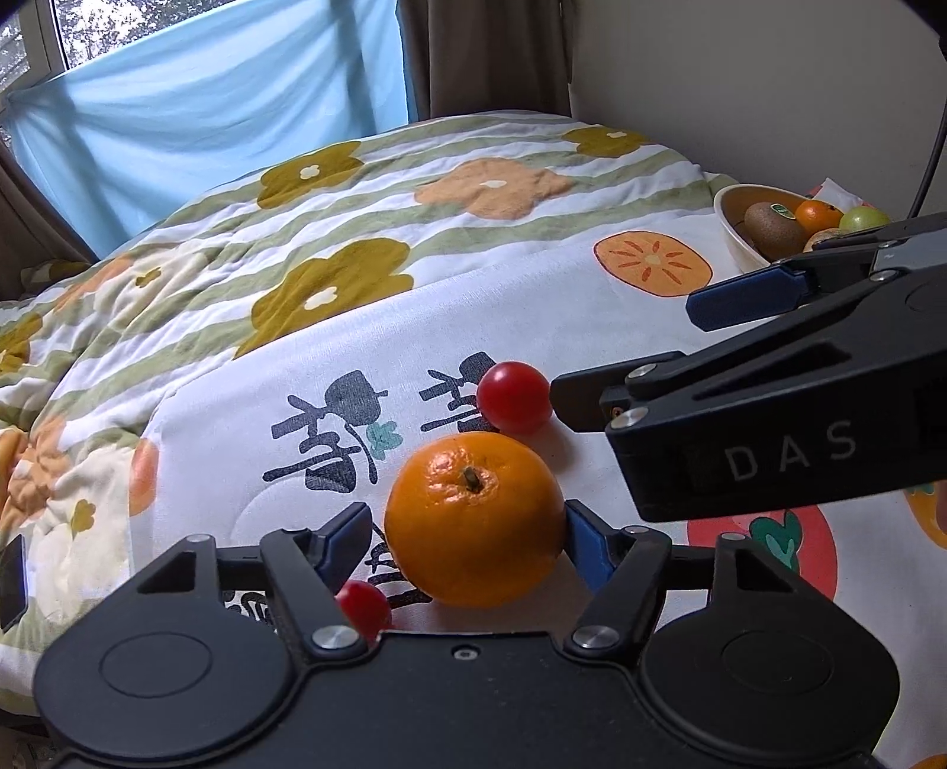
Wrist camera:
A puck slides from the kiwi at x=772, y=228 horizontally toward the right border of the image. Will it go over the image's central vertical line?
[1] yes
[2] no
2

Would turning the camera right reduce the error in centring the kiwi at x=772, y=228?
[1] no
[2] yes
2

